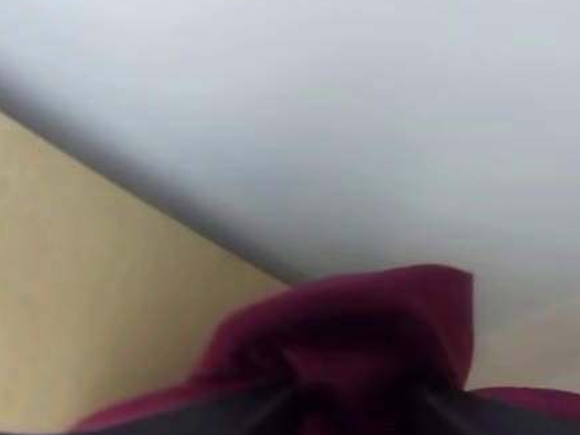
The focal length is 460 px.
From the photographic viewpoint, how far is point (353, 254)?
806mm

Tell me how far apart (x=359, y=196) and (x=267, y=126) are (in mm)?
196

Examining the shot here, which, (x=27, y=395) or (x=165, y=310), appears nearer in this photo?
(x=27, y=395)

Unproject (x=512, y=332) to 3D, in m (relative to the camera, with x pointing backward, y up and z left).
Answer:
(-1.198, -0.326, -0.638)

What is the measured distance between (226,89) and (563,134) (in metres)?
0.483

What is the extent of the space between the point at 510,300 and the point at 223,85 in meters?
0.876

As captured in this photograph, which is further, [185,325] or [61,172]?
[185,325]

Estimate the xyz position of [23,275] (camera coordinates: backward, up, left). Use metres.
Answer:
(-0.321, -0.040, 0.212)

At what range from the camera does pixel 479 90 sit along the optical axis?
0.537 metres

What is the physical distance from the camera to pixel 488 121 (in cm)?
57.9

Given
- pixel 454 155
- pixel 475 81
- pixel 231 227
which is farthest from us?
pixel 231 227

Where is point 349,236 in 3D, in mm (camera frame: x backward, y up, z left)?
(-763, -32, -99)

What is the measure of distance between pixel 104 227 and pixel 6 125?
0.452 ft

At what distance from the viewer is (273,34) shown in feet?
1.535

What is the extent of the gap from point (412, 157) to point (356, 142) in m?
0.090

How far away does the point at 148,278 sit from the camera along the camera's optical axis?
0.434 metres

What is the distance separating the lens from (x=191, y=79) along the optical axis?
1.647 feet

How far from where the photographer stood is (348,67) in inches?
19.99

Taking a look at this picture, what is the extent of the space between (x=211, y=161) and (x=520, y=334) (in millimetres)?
1088

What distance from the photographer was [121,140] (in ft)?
1.819

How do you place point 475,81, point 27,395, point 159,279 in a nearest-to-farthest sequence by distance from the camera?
point 27,395 → point 159,279 → point 475,81

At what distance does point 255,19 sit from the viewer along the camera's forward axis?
452 millimetres
